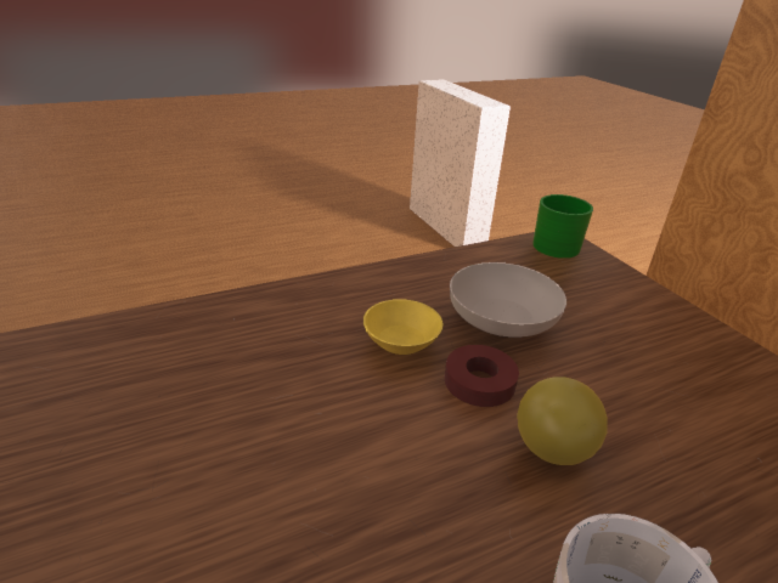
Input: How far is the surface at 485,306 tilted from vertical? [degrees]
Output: Around 89 deg
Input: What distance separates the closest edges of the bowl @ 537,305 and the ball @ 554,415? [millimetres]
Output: Around 97 millimeters
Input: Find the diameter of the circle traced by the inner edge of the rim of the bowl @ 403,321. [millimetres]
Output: Around 81 millimeters
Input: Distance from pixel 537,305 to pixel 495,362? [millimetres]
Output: Around 141 millimeters
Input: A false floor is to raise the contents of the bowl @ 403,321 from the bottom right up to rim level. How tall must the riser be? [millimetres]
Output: Around 23 millimeters
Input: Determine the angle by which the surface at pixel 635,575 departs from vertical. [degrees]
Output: Around 6 deg
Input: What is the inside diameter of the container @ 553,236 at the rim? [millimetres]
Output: Around 67 millimeters
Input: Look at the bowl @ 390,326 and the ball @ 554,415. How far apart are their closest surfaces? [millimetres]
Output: Around 117 millimeters
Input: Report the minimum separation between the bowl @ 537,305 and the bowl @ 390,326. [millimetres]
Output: Around 23 millimeters
